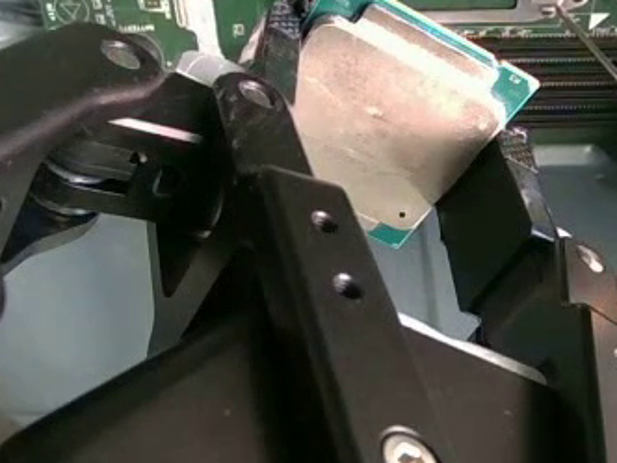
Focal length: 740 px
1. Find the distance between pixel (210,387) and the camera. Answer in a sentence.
In camera coordinates, pixel (210,387) has a depth of 7.2 centimeters.
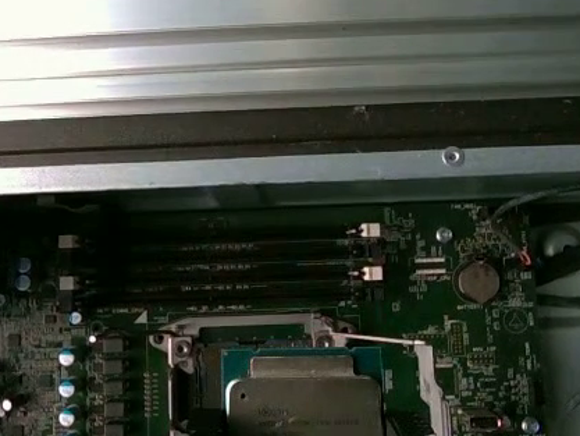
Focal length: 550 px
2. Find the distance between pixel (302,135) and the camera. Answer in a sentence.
In camera coordinates, pixel (302,135) has a depth of 13.4 centimeters.
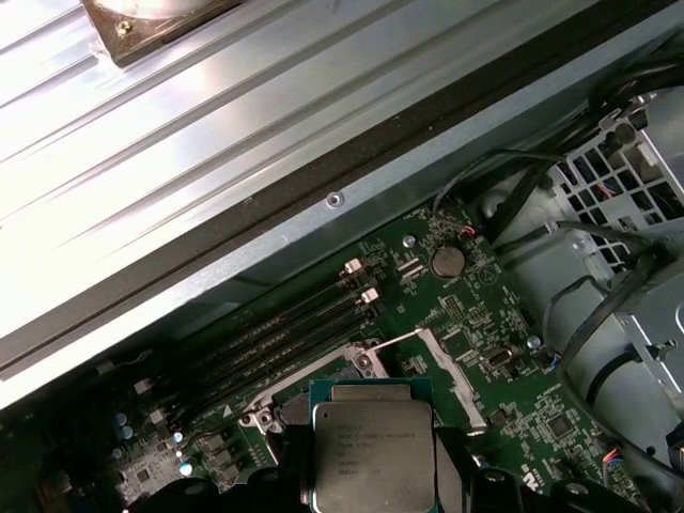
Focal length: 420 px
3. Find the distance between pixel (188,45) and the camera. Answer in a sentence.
In camera coordinates, pixel (188,45) has a depth of 30.7 centimeters.
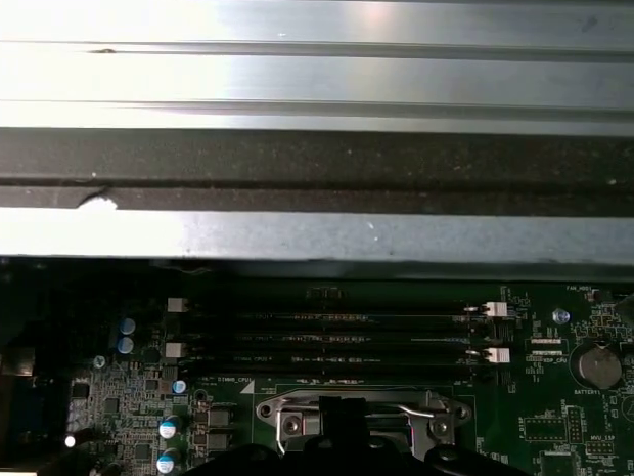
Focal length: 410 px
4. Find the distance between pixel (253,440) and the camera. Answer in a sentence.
In camera coordinates, pixel (253,440) has a depth of 19.0 centimeters.
